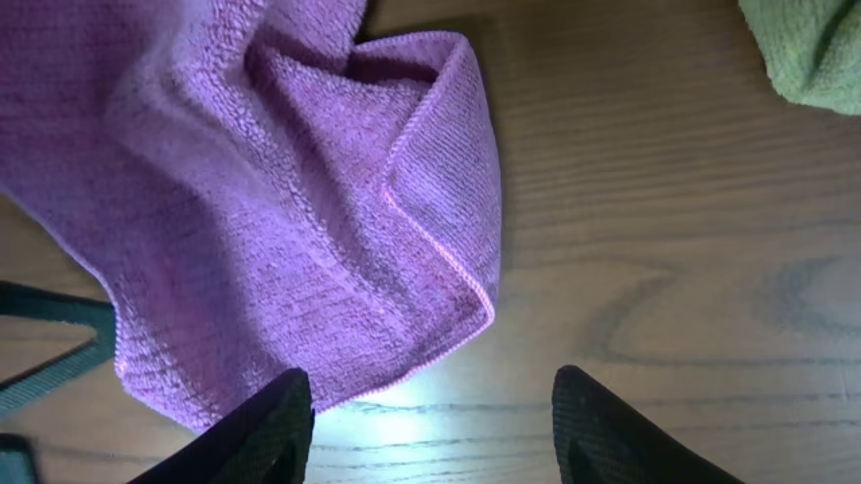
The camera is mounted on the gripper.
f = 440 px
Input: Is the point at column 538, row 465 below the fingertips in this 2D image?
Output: yes
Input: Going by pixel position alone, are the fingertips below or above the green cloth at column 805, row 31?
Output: below
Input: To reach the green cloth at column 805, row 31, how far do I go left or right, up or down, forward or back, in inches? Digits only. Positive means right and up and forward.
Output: (6.0, 3.0, 4.9)
